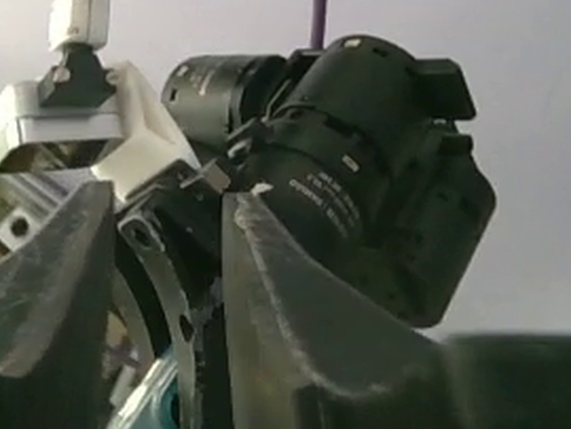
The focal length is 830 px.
Input: I need to know if point (472, 246) is closer than 60 cm to the camera. Reply YES or NO.
Output: YES
Input: Do you think point (525, 269) or point (32, 305) is closer to the camera? Tell me briefly.
Output: Should be point (32, 305).
Input: the camera and point (11, 43) less than 200 cm apart? Reply YES or NO.
Output: YES
Input: point (343, 277) further than 70 cm from cam
Reply YES or NO.
Output: NO
Input: Estimate the camera's range to point (443, 172). Tell me briefly.
Output: Close to 37.0 cm.
Input: Is point (464, 233) in excess of 21 cm from the lens? Reply YES or NO.
Output: YES
